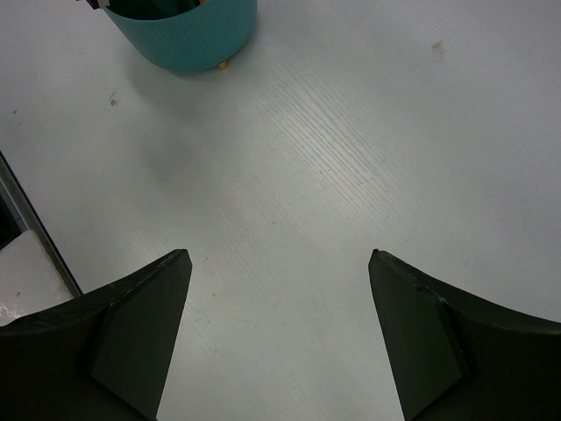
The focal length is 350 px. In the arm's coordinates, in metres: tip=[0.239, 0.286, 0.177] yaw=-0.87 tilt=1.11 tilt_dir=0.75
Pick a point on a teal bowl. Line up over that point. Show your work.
Teal bowl: at (195, 39)
Spot straight below the gripper: (302, 278)
Error right in the picture: about -0.092 m
Error up in the picture: about 0.219 m
Picture right, in the arm's axes = (cos(yaw), sin(yaw)) = (cos(-0.87), sin(-0.87)) = (0.645, -0.764)
Picture up, in the arm's axes = (-sin(yaw), cos(yaw)) = (0.764, 0.645)
Move = error right * picture right + error up * picture up = -0.092 * (0.645, -0.764) + 0.219 * (0.764, 0.645) = (0.108, 0.212) m
Target = tip + move = (0.239, 0.286) + (0.108, 0.212) = (0.347, 0.498) m
Length of the move = sqrt(0.108^2 + 0.212^2) = 0.238 m
Lined up before the move (within 0.02 m)? 0.238 >= 0.02, so no
